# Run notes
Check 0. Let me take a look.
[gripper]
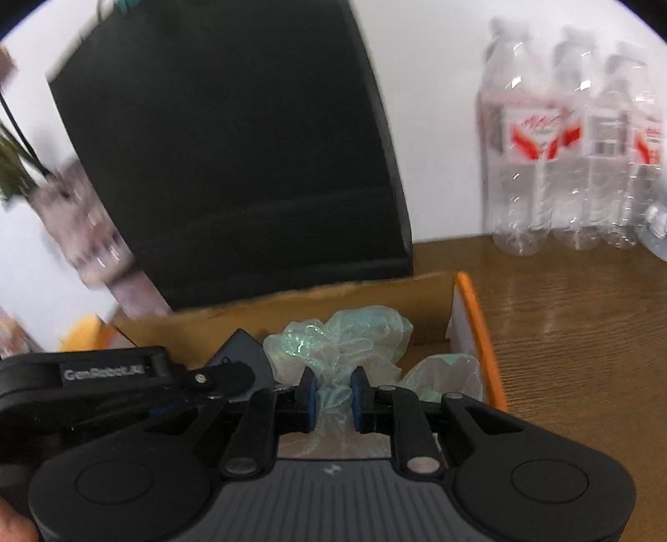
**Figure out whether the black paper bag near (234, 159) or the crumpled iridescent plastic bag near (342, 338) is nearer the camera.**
the crumpled iridescent plastic bag

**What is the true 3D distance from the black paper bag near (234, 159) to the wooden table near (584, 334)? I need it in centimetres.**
30.1 centimeters

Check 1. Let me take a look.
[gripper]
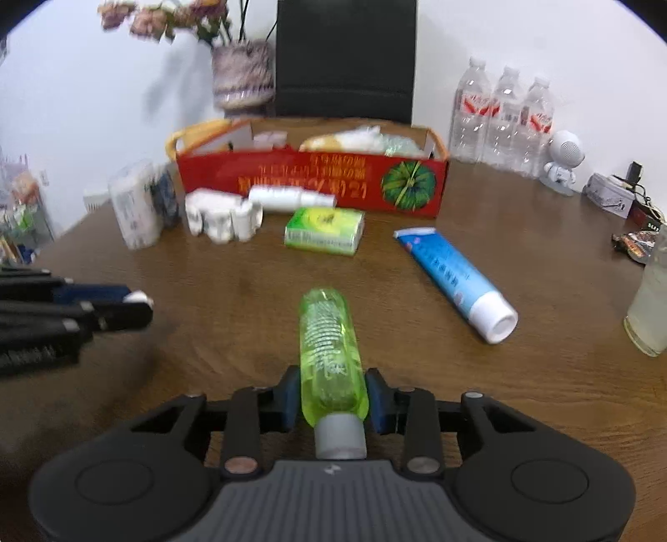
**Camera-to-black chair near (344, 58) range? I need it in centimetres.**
41.4 centimeters

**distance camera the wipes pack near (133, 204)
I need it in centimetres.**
25.9 centimeters

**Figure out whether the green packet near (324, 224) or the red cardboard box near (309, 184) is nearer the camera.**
the green packet

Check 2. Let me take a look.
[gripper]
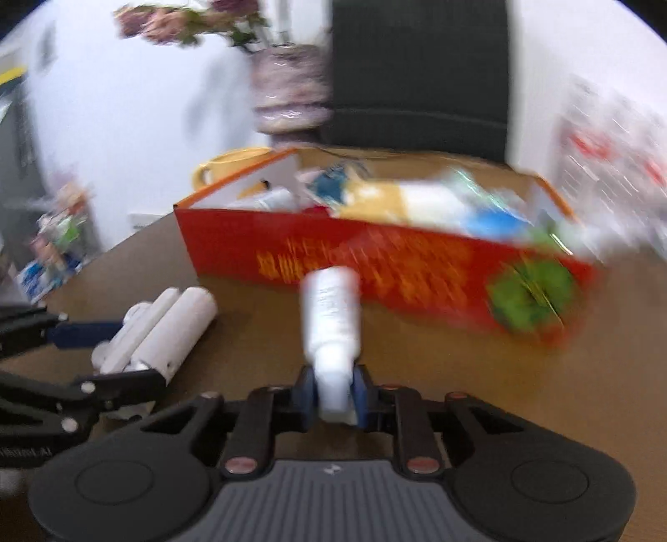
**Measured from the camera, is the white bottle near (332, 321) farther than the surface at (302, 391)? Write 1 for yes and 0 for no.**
1

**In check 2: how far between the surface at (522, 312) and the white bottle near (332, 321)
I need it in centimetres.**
12.8 centimeters

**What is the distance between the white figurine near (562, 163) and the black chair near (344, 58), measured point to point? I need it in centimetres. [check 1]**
47.3 centimeters

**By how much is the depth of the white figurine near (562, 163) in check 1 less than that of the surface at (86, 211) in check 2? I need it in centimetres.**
72.7 centimeters

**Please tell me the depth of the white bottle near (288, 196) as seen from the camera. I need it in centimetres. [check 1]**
32.2 centimeters

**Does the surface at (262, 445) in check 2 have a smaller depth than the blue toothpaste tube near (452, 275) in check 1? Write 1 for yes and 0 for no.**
1

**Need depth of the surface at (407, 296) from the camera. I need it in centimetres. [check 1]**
23.8 centimeters

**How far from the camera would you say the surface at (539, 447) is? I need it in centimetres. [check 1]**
5.4 centimeters

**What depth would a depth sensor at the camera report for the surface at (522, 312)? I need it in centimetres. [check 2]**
17.8 centimeters

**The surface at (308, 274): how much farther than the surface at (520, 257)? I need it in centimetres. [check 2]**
7.2 centimeters

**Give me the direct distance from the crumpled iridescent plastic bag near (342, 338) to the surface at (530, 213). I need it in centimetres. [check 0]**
24.4 centimeters

